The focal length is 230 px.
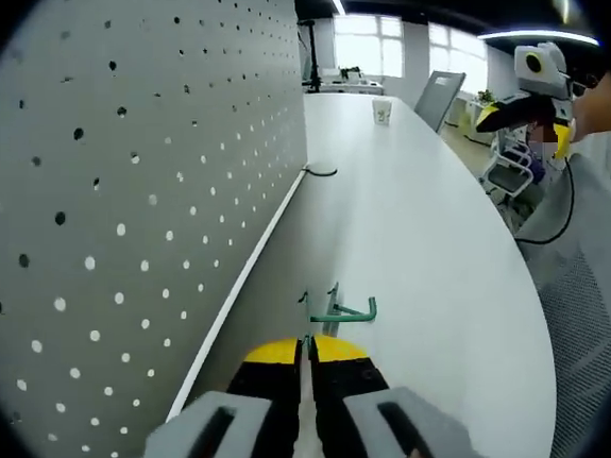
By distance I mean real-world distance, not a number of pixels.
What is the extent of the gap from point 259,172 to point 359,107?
3.131ft

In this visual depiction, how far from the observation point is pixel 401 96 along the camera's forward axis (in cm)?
438.2

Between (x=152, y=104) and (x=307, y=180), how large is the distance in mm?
302

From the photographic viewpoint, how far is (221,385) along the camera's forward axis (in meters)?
0.135

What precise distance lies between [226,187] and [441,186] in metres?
0.351

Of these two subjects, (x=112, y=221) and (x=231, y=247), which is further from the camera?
(x=231, y=247)

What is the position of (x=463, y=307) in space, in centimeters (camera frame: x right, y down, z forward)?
(15.4, 7.5, 16.8)

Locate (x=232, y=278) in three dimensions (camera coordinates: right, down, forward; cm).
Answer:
(-6.8, 4.6, 19.6)

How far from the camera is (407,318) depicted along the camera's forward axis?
0.172m

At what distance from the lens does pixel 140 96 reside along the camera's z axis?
76 mm

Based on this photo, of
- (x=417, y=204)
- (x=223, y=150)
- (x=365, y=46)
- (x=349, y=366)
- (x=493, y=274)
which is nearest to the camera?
(x=349, y=366)

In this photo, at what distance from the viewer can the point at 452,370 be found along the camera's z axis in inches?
4.94

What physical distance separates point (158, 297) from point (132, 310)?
22 millimetres

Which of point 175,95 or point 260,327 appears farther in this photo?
point 260,327

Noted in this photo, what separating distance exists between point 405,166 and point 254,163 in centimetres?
32.2

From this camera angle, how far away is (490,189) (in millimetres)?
1697

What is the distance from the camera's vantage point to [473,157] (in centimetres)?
252.4

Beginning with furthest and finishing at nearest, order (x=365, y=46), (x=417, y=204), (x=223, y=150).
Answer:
(x=365, y=46)
(x=417, y=204)
(x=223, y=150)

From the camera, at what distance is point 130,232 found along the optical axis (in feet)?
0.292

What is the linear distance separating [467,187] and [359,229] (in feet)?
0.859

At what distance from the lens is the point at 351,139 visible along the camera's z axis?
0.539 meters

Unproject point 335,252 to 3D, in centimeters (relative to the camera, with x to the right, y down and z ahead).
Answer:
(3.2, 2.5, 24.2)

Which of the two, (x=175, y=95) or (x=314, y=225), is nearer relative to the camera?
(x=175, y=95)
